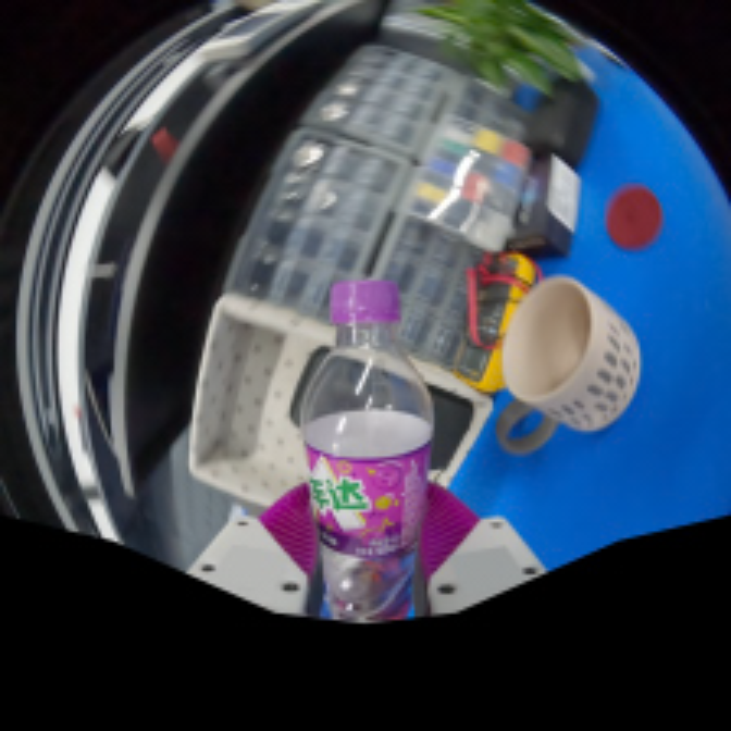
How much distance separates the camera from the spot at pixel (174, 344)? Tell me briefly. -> Looks like 376 mm.
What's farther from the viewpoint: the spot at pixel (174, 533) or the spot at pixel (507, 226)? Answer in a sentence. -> My answer is the spot at pixel (174, 533).
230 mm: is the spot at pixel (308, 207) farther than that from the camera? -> Yes.
